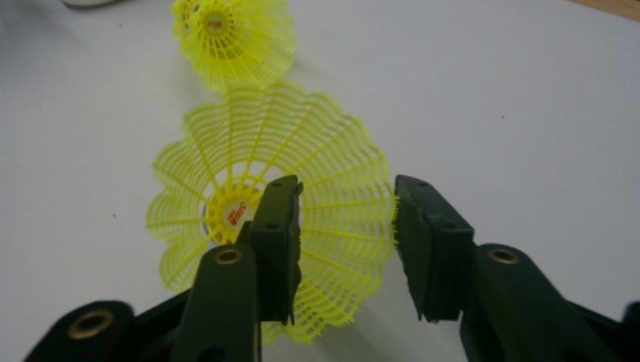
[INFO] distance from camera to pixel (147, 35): 25.9 cm
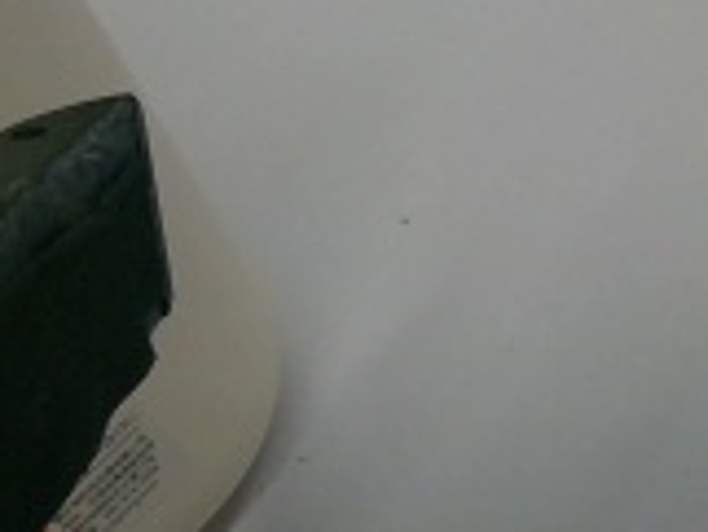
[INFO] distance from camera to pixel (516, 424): 16.1 cm
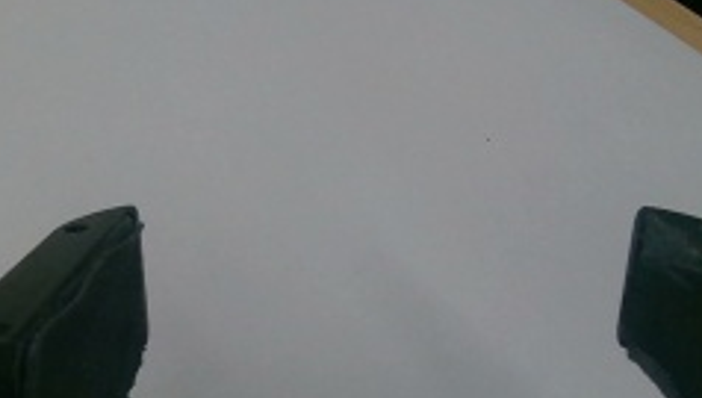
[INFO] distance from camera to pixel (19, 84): 20.0 cm
